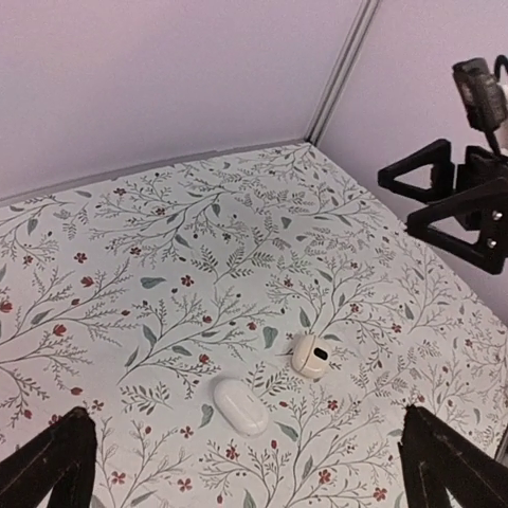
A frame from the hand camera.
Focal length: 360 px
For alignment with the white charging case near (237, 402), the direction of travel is left.
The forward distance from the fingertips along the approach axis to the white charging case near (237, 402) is 19 centimetres.
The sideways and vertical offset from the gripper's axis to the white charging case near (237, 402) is 1 centimetre left and 21 centimetres down.
